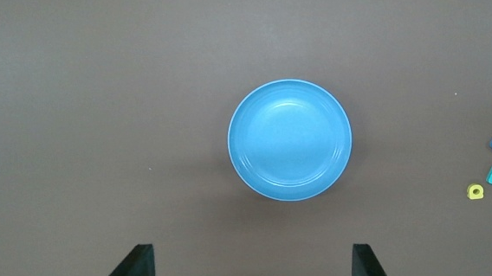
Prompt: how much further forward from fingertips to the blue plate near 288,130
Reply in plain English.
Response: Moving straight along its axis, the tool tip reaches the level of the blue plate near 288,130 after 39.4 centimeters.

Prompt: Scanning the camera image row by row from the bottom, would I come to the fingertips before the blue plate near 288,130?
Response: Yep.

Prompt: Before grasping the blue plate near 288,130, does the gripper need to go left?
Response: nope

